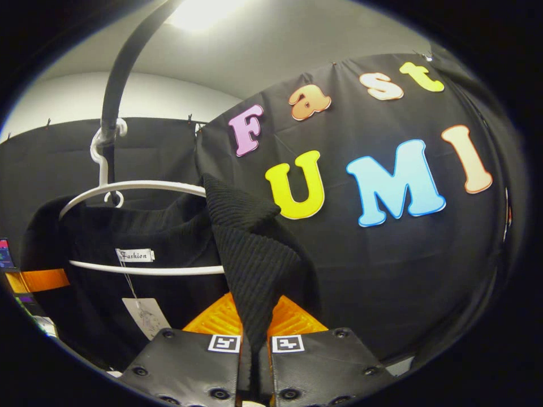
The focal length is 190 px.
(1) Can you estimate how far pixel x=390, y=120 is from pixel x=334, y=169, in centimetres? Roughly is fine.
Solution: 36 cm
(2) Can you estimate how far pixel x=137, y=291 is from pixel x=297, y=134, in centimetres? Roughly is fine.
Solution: 87 cm
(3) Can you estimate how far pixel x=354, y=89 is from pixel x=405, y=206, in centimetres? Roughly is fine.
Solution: 63 cm
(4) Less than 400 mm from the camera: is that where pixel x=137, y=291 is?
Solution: Yes
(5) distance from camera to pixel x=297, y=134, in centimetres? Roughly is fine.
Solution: 80 cm
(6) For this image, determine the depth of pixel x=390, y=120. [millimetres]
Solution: 541 mm
